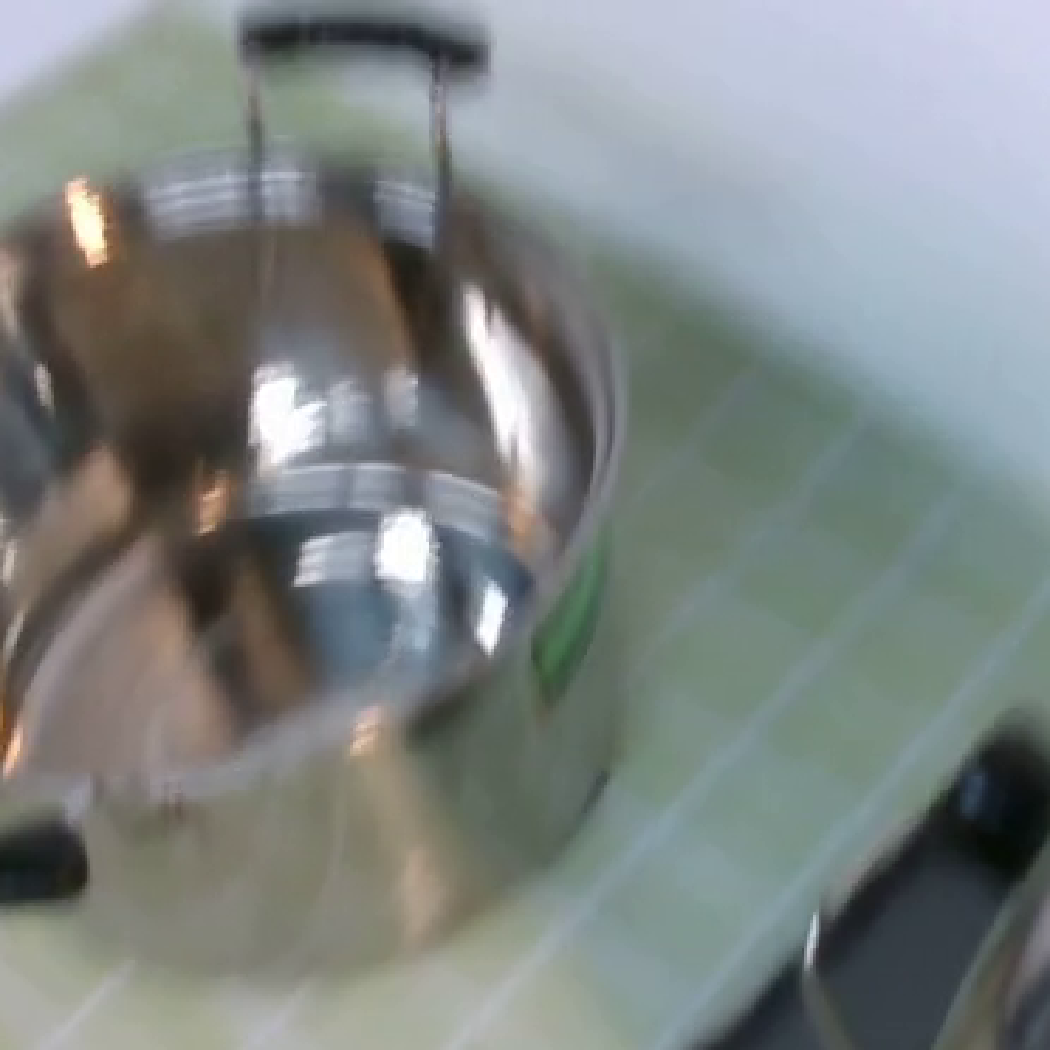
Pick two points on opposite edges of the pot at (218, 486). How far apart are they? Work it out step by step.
Actual size ~ 25.3 cm
Opposite edges: (221, 156), (221, 969)
Size in pixels = 969 - 156 = 813 px
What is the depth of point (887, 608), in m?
0.623
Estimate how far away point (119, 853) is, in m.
0.434
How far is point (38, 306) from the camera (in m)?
0.538
